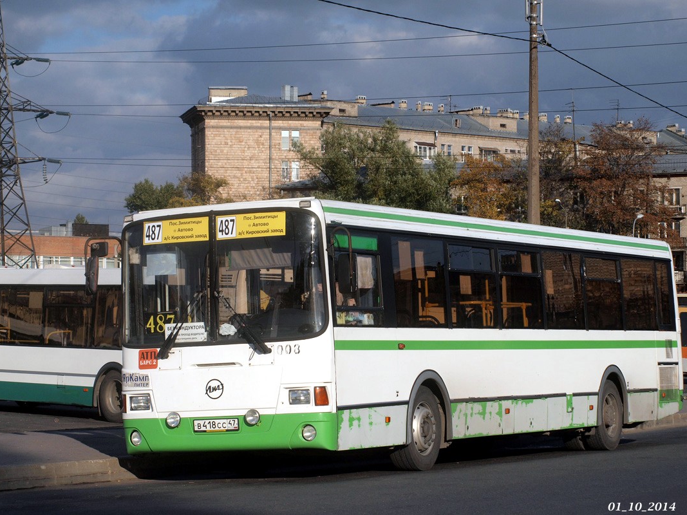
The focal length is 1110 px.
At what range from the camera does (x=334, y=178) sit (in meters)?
67.9

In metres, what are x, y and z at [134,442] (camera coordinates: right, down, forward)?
(-2.25, 2.00, 12.01)

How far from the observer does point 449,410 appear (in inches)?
517

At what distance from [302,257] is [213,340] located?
1.29m

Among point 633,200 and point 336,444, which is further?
point 633,200

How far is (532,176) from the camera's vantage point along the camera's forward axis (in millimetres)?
23113

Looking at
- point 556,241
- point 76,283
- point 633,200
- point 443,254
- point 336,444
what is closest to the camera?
point 336,444

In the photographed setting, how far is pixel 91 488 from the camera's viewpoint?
11.8 meters

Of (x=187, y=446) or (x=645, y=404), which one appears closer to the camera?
(x=187, y=446)

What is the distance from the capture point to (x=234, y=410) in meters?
11.4

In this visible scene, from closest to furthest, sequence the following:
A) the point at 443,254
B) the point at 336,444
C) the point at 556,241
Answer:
the point at 336,444
the point at 443,254
the point at 556,241

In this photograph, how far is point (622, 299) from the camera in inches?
685

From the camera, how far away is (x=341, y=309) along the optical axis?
11.6 metres

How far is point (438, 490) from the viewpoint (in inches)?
423

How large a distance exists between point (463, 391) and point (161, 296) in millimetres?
3911

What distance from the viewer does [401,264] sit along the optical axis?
41.8 feet

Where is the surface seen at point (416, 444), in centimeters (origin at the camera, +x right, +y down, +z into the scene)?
(83, 212, 1263)

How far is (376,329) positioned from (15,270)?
45.7ft

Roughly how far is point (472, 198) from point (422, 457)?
67528mm

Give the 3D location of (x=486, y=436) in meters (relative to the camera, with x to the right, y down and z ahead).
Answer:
(1.90, 2.38, 14.76)

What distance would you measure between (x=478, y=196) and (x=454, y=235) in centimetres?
6589

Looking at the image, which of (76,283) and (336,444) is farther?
(76,283)

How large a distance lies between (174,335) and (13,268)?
13.6 m
